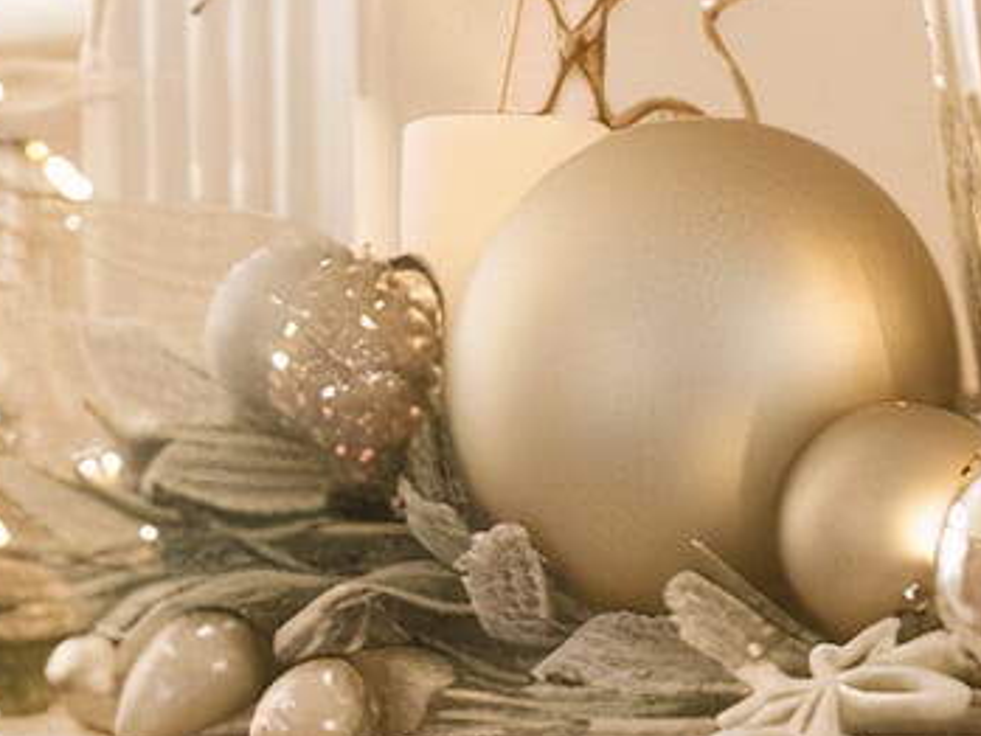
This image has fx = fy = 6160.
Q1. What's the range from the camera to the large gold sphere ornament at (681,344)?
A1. 237.1 centimeters, roughly.

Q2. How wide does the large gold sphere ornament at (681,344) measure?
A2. 19.7 centimeters or so.

